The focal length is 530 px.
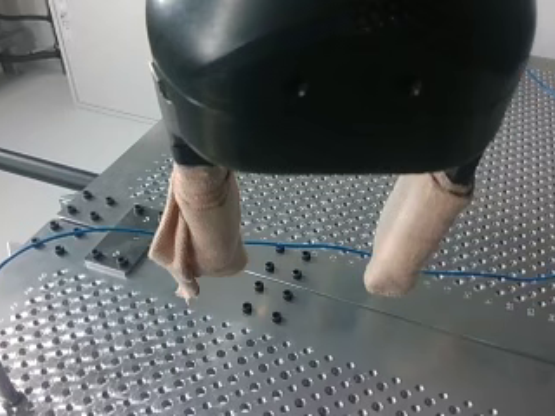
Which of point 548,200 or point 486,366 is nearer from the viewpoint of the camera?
point 486,366

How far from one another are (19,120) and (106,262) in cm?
176.5

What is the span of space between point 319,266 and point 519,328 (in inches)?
7.86

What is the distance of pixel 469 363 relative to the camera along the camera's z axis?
462 millimetres

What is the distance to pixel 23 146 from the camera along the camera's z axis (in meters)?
1.919

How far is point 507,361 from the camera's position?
46.5cm

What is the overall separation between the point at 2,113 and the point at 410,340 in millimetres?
2072

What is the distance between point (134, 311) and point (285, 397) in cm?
16.7

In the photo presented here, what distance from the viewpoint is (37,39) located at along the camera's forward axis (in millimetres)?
2379

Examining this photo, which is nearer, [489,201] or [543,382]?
[543,382]

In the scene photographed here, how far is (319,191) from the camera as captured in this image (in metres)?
0.654

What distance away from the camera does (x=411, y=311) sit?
0.507 m

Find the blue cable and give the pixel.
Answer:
(306, 247)

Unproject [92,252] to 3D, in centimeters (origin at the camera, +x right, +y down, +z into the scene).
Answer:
(-19.1, 4.6, 54.8)

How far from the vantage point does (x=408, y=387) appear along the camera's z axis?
0.441 m

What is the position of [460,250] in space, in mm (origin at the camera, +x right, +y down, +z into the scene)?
(201, 47, 578)

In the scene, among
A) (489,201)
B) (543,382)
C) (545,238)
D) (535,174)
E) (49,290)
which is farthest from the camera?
(535,174)

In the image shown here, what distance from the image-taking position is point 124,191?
2.098 ft
